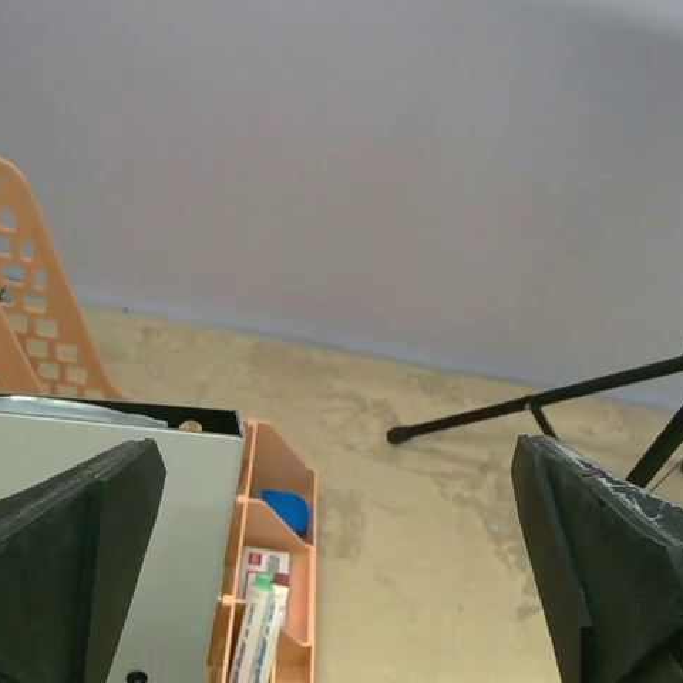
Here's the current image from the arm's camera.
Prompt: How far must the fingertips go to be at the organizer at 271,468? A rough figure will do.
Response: 0.39 meters

